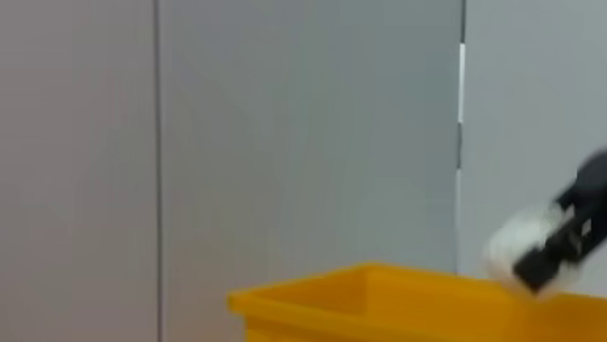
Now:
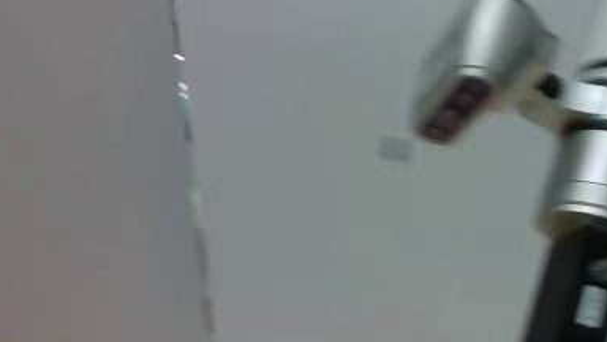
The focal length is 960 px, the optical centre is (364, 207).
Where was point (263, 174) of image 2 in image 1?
[539, 79]
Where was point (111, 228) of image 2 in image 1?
[392, 109]
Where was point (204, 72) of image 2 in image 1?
out of view
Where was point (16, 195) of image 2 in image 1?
[322, 63]
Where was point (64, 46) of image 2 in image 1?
out of view
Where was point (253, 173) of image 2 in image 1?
[529, 76]
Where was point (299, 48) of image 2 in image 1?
out of view
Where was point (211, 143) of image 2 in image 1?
[491, 40]
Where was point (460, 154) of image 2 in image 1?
out of view
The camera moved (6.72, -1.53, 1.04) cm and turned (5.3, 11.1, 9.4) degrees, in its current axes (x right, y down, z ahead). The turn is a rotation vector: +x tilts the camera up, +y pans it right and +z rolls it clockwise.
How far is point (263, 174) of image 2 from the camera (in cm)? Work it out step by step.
Match in image 1: (539, 79)
Lens distortion: small
With the camera's turn undone = (539, 79) rotated by (-5.3, -11.1, -9.4) degrees = (336, 158)
Shift in x = 336 - 263 = 73 px
Pixels from centre = 336 - 364 = -28 px
Depth = (focal length * move right - pixels from centre * move ahead) / shift = (960 * 6.72 - (-28) * 1.04) / 73 = (6451.2 - (-29.12)) / 73 = 6480.32 / 73 = 88.8 cm
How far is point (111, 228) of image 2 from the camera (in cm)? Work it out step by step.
Match in image 1: (392, 109)
Lens distortion: small
With the camera's turn undone = (392, 109) rotated by (-5.3, -11.1, -9.4) degrees = (196, 209)
Shift in x = 196 - 111 = 85 px
Pixels from centre = 196 - 364 = -168 px
Depth = (focal length * move right - pixels from centre * move ahead) / shift = (960 * 6.72 - (-168) * 1.04) / 85 = (6451.2 - (-174.72)) / 85 = 6625.92 / 85 = 78.0 cm
